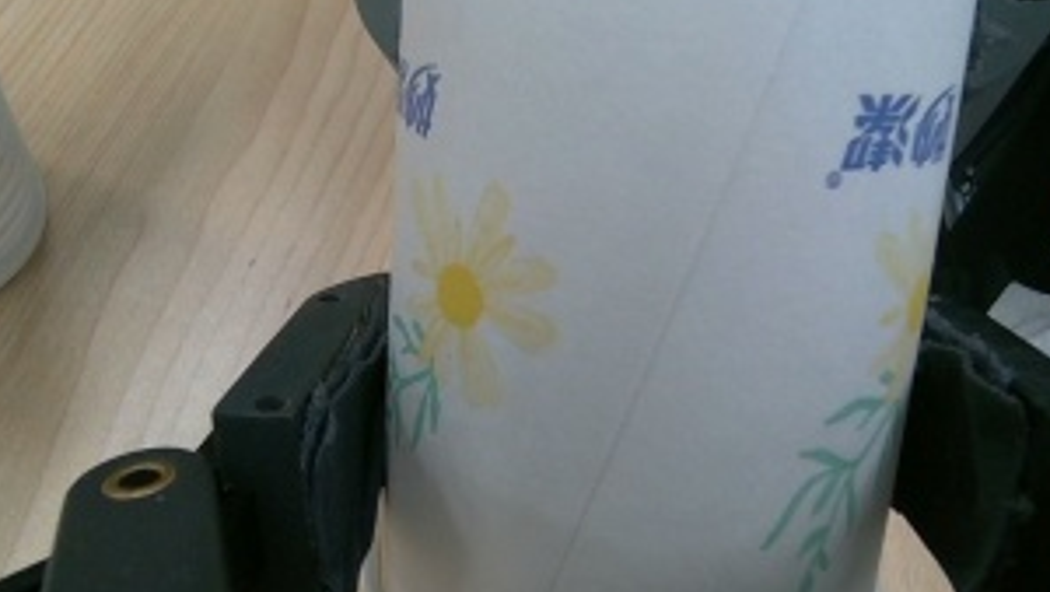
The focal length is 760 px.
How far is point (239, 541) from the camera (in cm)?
7.0
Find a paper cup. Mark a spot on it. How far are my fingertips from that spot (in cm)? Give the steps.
Where the fingertips would meet: at (617, 332), depth ~ 11.2 cm
Paper cup: at (680, 57), depth ~ 5.9 cm
Ahead = object depth - fingertip depth = 5.9 - 11.2 = -5.3 cm
Right of the fingertips ~ 0.0 cm
Down from the fingertips ~ -2.2 cm
Total distance = sqrt(ahead**2 + right**2 + down**2) = sqrt((-5.3)**2 + 0.0**2 + (-2.2)**2) = 5.7 cm
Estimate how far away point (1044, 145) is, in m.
0.36
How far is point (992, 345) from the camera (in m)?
0.08
